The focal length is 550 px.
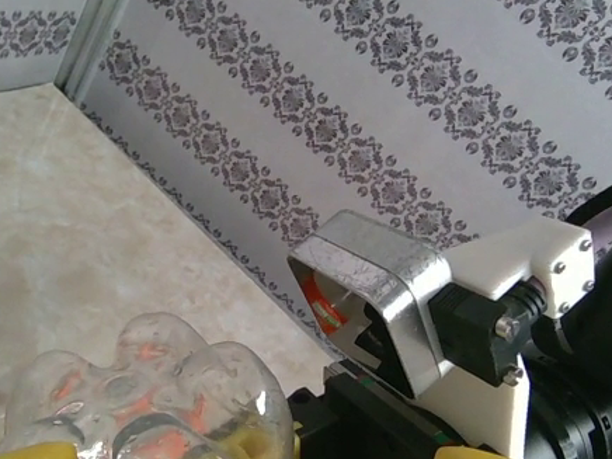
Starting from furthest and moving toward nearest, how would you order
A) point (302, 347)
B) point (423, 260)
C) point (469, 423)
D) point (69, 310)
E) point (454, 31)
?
point (302, 347) > point (454, 31) > point (69, 310) > point (469, 423) > point (423, 260)

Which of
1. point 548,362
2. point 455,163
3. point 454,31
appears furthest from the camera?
point 455,163

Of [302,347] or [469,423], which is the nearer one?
[469,423]

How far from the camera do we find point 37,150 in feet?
2.22

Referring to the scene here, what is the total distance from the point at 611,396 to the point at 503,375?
0.286 ft

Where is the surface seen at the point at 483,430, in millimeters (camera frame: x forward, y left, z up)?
(162, -52, -59)

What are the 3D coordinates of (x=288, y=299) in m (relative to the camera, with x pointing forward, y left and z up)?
(0.849, 0.028, -0.108)

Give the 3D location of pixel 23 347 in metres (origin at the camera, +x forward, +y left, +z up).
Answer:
(0.487, 0.265, -0.110)

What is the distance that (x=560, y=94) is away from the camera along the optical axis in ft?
2.07

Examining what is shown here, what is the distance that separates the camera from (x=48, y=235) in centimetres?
59.6

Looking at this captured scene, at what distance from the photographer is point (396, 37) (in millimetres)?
669

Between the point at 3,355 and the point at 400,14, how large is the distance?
55.5 centimetres

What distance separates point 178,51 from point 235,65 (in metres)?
0.09

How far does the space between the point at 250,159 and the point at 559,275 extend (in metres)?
0.68

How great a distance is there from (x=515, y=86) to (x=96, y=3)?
56.0 cm

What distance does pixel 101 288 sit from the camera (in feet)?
1.94

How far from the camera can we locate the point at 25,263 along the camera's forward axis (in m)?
0.55

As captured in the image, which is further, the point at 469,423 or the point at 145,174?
the point at 145,174

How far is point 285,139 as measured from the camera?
76.2cm

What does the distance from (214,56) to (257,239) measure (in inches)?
10.40

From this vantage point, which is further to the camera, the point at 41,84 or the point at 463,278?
the point at 41,84

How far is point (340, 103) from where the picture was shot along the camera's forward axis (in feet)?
2.36

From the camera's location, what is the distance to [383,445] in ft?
0.56
